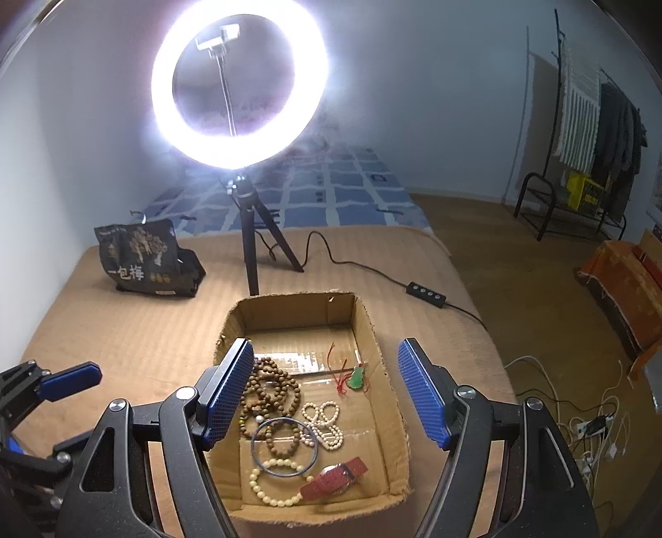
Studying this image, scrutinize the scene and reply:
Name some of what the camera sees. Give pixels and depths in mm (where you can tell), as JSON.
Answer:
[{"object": "green pendant", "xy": [357, 379], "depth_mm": 289}, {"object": "red-strapped watch", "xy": [335, 476], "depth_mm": 160}, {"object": "tan bed", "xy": [124, 331], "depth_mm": 340}, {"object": "blue bangle", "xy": [286, 447]}, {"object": "cardboard box", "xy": [385, 373], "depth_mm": 241}]

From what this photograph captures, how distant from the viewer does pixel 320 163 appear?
106.0 centimetres

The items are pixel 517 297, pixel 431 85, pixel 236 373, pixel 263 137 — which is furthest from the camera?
pixel 431 85

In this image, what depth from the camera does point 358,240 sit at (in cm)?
54.5

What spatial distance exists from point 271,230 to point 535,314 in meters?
1.027

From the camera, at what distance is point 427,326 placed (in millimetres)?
360

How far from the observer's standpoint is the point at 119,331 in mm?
338

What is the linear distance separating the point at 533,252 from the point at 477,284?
0.612 metres

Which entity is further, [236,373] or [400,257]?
[400,257]

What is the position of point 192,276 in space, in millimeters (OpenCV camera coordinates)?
(-237, 2, 408)

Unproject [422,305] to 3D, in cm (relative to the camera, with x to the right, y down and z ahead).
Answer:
(15.7, 4.9, 39.4)

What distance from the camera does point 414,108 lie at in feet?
4.086

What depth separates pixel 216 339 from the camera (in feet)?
1.128

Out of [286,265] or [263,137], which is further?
[286,265]

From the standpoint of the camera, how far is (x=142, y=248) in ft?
1.193

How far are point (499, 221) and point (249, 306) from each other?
1669mm

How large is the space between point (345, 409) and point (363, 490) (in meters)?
0.100

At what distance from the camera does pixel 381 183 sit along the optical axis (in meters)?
0.885
